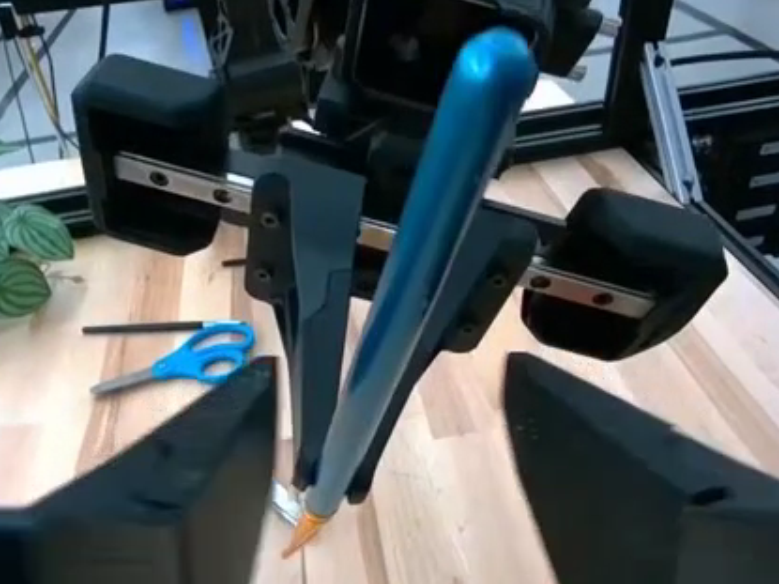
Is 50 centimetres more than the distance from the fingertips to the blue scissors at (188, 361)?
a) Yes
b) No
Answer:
a
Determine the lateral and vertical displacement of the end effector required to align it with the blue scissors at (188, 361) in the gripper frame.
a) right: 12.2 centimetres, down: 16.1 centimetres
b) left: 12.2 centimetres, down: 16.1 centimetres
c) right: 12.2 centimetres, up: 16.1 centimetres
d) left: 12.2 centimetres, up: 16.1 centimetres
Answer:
b
